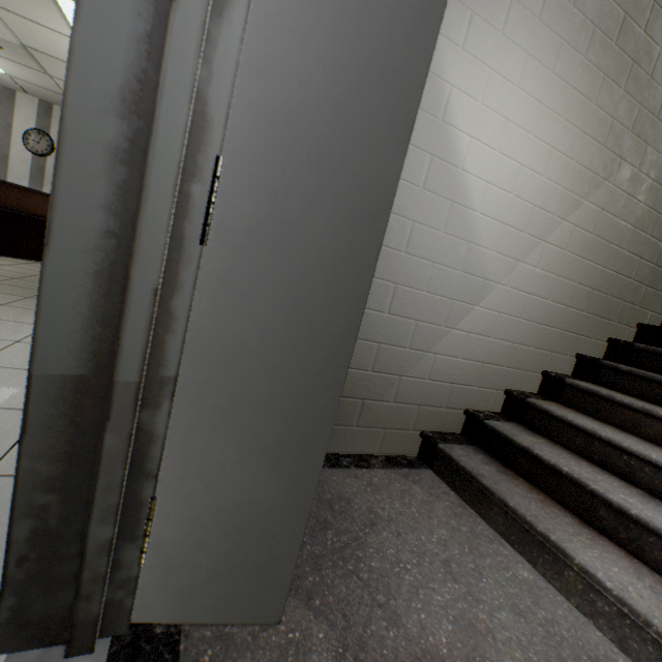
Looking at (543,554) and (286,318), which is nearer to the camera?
(286,318)

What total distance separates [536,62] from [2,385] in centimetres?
329

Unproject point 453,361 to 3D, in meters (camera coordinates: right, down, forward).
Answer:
(0.76, 0.19, 2.04)

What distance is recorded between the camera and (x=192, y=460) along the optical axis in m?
0.76

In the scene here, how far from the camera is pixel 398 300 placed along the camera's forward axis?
1807 mm

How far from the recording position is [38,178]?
7809 mm

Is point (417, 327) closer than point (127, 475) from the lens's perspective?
No

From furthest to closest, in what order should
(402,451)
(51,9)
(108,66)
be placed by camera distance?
(51,9), (402,451), (108,66)

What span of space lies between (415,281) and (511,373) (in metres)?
1.05

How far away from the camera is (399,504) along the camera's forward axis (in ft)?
5.14

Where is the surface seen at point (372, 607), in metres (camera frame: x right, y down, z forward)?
(0.13, 0.85, 1.02)

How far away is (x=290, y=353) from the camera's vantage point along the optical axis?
0.76 metres

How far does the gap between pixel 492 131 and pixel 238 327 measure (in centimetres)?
184

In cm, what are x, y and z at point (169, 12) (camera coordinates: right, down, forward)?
(-28, -54, 56)

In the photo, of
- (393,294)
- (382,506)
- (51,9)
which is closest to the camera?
(382,506)

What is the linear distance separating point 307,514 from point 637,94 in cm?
307

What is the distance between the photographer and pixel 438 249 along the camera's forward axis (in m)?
1.82

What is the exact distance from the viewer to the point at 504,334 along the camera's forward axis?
7.05 ft

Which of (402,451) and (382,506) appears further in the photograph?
(402,451)

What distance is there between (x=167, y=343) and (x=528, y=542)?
1635 millimetres

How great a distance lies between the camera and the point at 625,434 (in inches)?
70.9

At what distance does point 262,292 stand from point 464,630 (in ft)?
3.90

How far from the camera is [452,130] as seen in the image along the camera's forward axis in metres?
1.69
